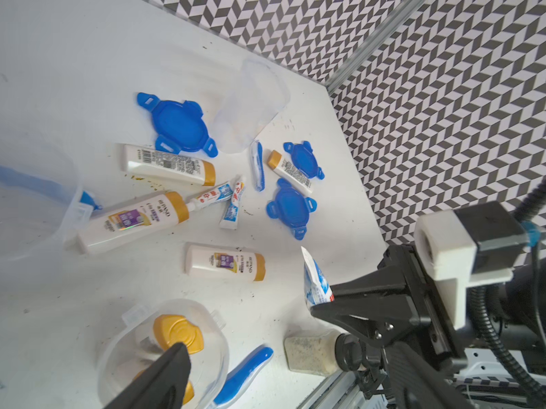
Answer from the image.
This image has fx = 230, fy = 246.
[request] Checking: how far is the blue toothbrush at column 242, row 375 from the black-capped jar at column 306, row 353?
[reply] approx. 9.3 cm
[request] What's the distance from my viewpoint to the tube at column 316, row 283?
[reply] approx. 18.3 cm
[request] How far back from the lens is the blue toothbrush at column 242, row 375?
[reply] approx. 30.3 cm
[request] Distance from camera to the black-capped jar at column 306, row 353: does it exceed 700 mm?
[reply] no
